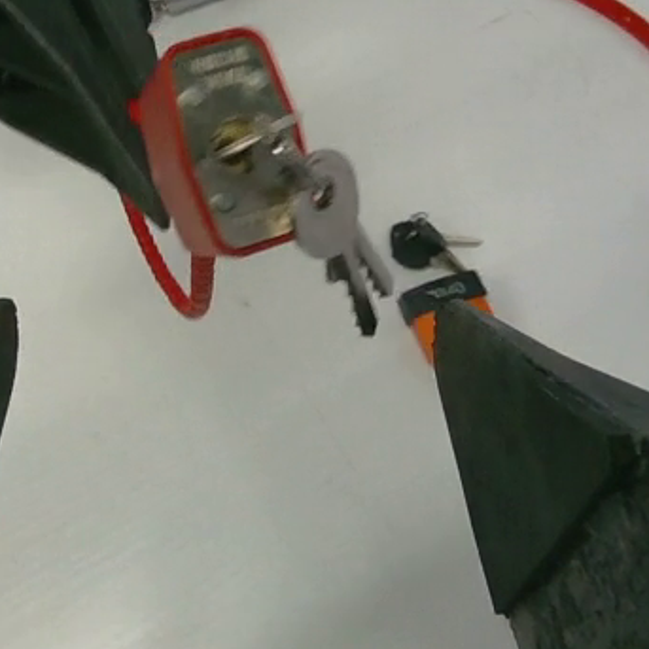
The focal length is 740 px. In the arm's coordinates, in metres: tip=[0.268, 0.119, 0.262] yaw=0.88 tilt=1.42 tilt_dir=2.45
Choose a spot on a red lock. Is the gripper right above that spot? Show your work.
Red lock: at (214, 87)
Spot straight below the gripper: (224, 320)
Gap right in the picture ~ 0.002 m
Gap up in the picture ~ 0.013 m
Picture right, in the arm's axes = (cos(yaw), sin(yaw)) = (cos(0.88), sin(0.88)) = (0.637, 0.771)
Picture up, in the arm's axes = (-sin(yaw), cos(yaw)) = (-0.771, 0.637)
Move = gap right * picture right + gap up * picture up = 0.002 * (0.637, 0.771) + 0.013 * (-0.771, 0.637) = (-0.009, 0.010) m
Target = tip + move = (0.268, 0.119) + (-0.009, 0.010) = (0.259, 0.129) m
Distance to move = sqrt((-0.009)**2 + 0.010**2) = 0.013 m
Lined up (within 0.02 m)? 0.013 < 0.02, so yes
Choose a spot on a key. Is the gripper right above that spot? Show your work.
Key: at (328, 229)
Spot straight below the gripper: (224, 320)
Gap right in the picture ~ 0.018 m
Gap up in the picture ~ -0.006 m (measured in the arm's xy plane; from this camera angle, the point appears above the landing spot)
Picture right, in the arm's axes = (cos(yaw), sin(yaw)) = (cos(0.88), sin(0.88)) = (0.637, 0.771)
Picture up, in the arm's axes = (-sin(yaw), cos(yaw)) = (-0.771, 0.637)
Move = gap right * picture right + gap up * picture up = 0.018 * (0.637, 0.771) + (-0.006) * (-0.771, 0.637) = (0.016, 0.010) m
Target = tip + move = (0.268, 0.119) + (0.016, 0.010) = (0.284, 0.129) m
Distance to move = sqrt(0.016**2 + 0.010**2) = 0.019 m
Lined up (within 0.02 m)? 0.019 < 0.02, so yes
